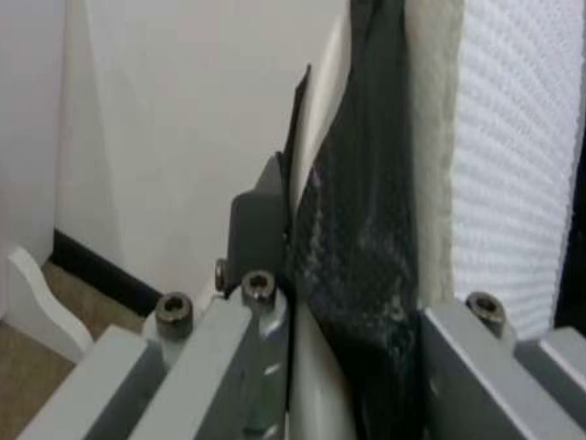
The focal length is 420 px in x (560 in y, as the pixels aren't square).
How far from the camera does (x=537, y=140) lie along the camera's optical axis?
5.41 inches

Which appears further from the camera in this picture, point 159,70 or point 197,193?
point 197,193

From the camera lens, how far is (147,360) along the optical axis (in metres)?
0.081

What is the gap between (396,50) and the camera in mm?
103

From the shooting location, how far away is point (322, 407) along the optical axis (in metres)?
0.096

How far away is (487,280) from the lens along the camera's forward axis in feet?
0.402

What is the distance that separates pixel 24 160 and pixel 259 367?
0.557 m

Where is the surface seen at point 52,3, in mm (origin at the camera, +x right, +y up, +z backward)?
(-290, 196, -481)

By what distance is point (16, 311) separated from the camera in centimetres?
60.3

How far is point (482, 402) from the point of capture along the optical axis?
75mm

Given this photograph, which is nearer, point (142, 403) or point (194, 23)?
point (142, 403)

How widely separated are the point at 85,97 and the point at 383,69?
57.6 cm

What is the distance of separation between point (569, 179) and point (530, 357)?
107mm

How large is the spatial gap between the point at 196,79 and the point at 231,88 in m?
0.047

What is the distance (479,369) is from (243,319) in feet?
0.142

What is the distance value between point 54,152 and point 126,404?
24.49 inches

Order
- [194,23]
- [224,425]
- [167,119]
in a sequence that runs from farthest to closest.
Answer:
[167,119]
[194,23]
[224,425]

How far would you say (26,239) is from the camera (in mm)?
594

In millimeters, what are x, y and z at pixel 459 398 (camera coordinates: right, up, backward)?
(30, -25, -83)

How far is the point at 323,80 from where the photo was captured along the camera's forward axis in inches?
4.60

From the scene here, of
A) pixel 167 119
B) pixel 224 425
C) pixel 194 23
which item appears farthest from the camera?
pixel 167 119

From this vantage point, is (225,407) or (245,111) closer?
(225,407)

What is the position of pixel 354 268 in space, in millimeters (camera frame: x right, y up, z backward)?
(13, -8, -95)
